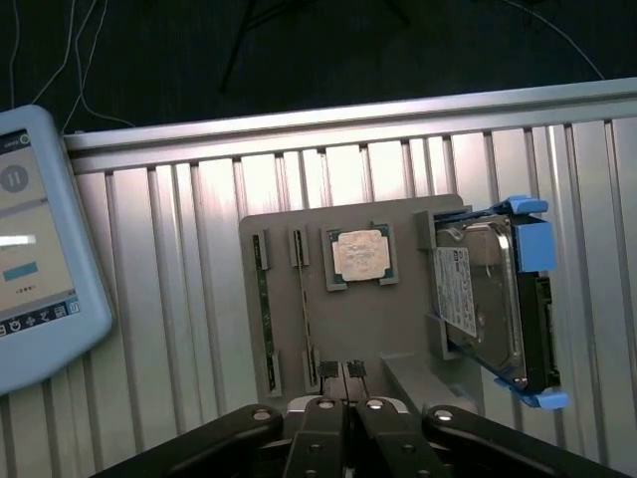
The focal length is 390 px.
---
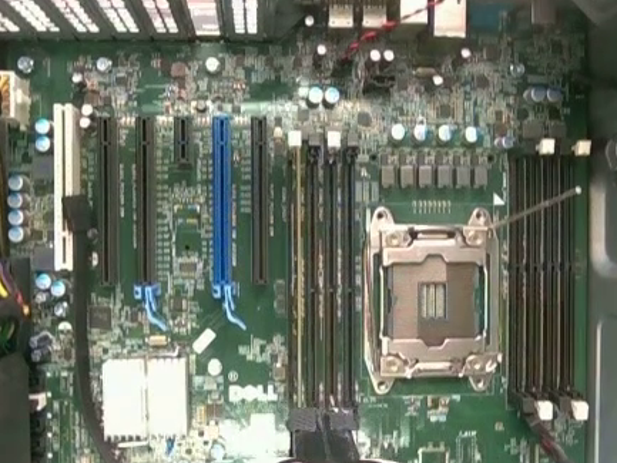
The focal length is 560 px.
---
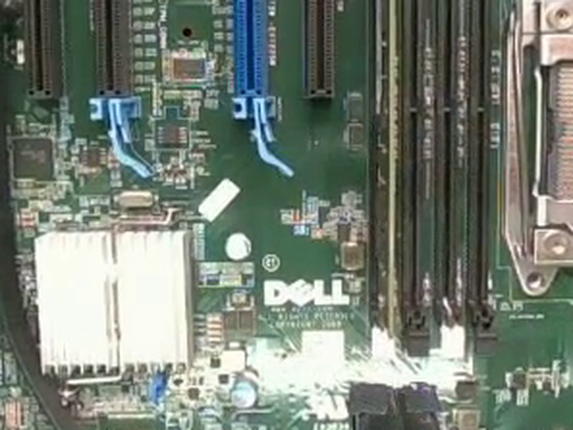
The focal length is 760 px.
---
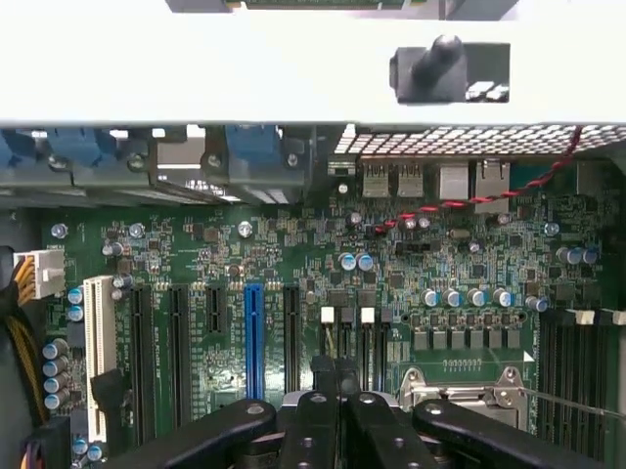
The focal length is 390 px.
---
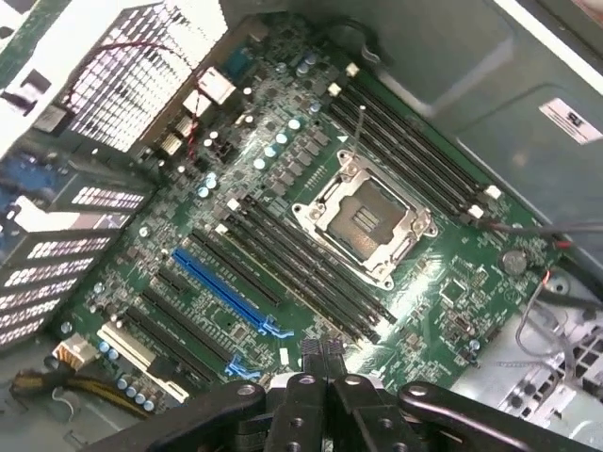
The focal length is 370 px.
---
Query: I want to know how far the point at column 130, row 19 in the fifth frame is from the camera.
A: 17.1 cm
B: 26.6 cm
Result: A
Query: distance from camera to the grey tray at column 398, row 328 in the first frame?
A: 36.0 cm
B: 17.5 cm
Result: A
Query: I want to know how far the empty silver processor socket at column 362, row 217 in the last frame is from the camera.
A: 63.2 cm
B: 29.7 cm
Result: B
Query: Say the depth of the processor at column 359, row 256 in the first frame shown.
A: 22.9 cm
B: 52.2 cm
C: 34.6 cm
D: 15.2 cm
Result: C
